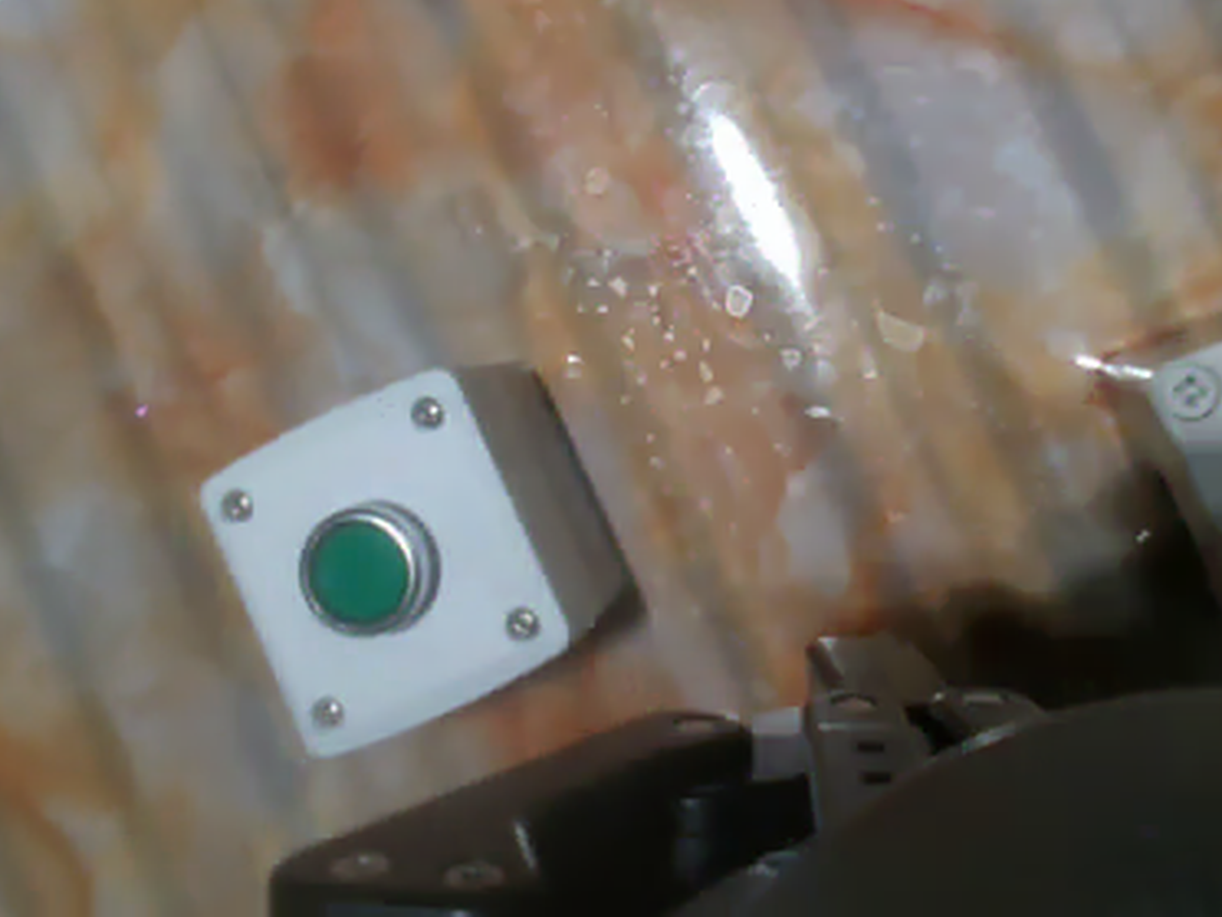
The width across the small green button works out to 0.029m.
